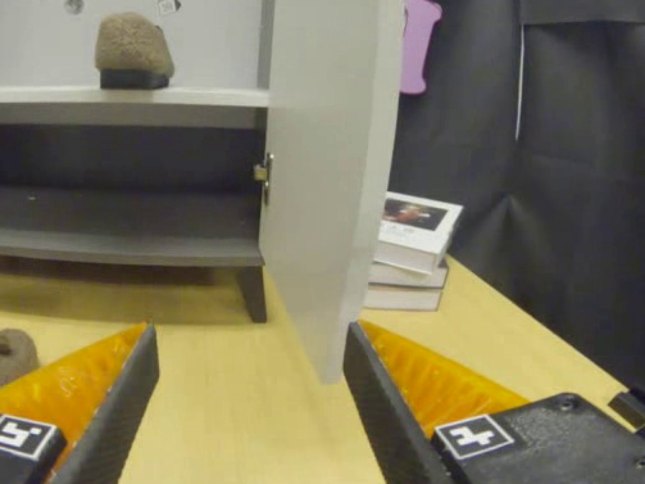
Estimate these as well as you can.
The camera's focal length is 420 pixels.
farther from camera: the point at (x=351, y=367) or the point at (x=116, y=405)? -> the point at (x=351, y=367)
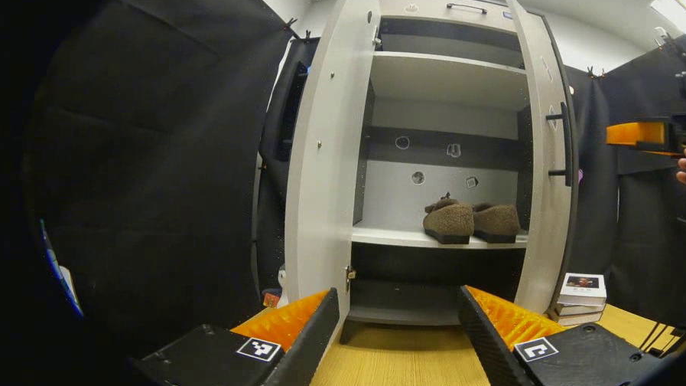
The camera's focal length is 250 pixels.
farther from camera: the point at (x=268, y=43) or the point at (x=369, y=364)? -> the point at (x=268, y=43)
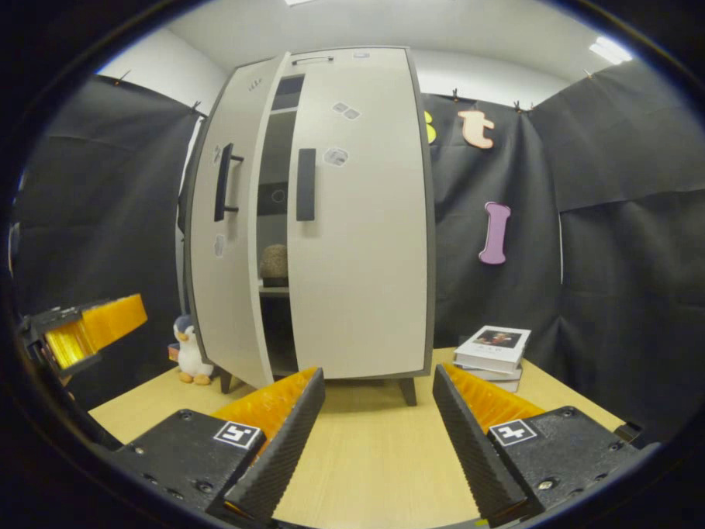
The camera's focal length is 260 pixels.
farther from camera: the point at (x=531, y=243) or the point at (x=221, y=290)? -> the point at (x=531, y=243)
